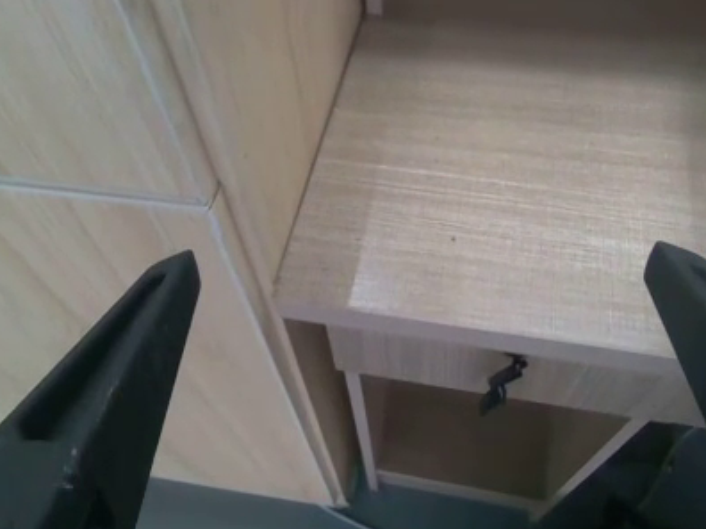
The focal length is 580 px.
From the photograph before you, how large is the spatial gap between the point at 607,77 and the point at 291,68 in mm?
271

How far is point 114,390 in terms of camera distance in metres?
0.090

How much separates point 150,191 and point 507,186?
0.248 metres

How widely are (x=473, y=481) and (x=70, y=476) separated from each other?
0.844m

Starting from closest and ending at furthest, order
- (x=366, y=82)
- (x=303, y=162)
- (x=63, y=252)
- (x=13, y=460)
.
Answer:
1. (x=13, y=460)
2. (x=63, y=252)
3. (x=303, y=162)
4. (x=366, y=82)

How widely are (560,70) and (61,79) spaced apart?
1.268 feet

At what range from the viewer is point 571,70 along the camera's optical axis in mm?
481

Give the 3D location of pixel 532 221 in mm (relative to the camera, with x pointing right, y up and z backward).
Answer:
(123, 29, -401)

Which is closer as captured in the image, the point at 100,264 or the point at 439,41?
the point at 100,264

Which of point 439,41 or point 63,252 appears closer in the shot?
point 63,252

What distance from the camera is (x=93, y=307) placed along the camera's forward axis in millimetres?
402

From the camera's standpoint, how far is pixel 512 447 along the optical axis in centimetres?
85.9

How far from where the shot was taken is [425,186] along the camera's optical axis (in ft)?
1.389

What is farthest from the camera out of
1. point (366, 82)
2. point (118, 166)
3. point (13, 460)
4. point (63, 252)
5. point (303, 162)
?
point (366, 82)

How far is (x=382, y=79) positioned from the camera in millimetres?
487

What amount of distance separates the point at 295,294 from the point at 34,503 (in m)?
0.313

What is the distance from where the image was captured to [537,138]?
0.442 m

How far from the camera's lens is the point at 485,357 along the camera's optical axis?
40.3 centimetres

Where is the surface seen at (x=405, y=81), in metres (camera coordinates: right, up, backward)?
(0.043, 0.150, -0.484)

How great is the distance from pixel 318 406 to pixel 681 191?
36.7cm

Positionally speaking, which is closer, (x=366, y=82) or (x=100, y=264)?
(x=100, y=264)

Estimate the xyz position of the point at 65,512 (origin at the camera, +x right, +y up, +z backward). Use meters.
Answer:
(-0.037, -0.032, -0.073)

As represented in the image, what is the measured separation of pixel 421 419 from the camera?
0.890m
